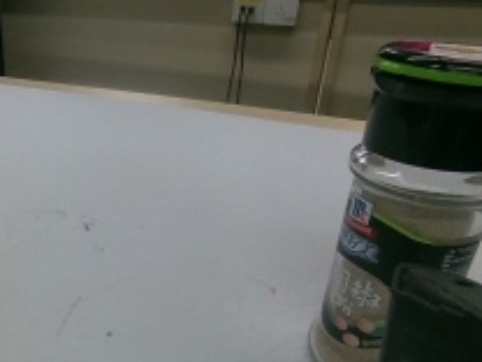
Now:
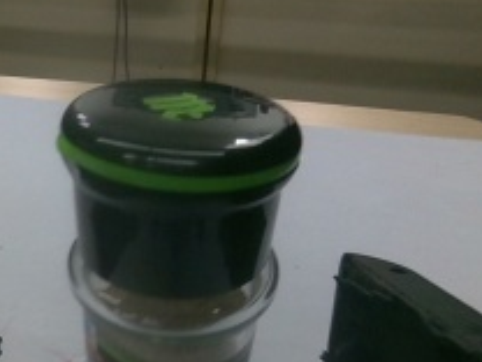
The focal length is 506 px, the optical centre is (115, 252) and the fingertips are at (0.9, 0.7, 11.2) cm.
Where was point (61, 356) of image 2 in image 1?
[267, 285]
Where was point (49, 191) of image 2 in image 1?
[220, 174]
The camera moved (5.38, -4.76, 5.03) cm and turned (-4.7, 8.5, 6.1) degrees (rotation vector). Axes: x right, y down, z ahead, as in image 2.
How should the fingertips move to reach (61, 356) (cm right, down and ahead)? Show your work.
In image 1: (267, 285)
Lens distortion: small
With the camera's turn undone = (267, 285) rotated by (4.7, -8.5, -6.1) degrees = (188, 231)
Disparity in x = 188 - 61 = 127 px
Pixels from centre = 188 - 115 = 73 px
Depth = (focal length * move right - pixels from centre * move ahead) / disparity = (506 * 5.38 - 73 * 5.03) / 127 = (2722.28 - 367.19) / 127 = 2355.09 / 127 = 18.5 cm
Right of the camera = (x - centre x) * depth / focal length = (61 - 115) * 18.5 / 506 = -2.0 cm
Down from the camera = (y - centre y) * depth / focal length = (356 - 252) * 18.5 / 506 = 3.8 cm
From the fingertips = (right, down, depth) - fingertips = (-2.0, 3.8, 18.5) - (0.9, 0.7, 11.2) = (-2.9, 3.1, 7.3) cm
Between the fingers? no
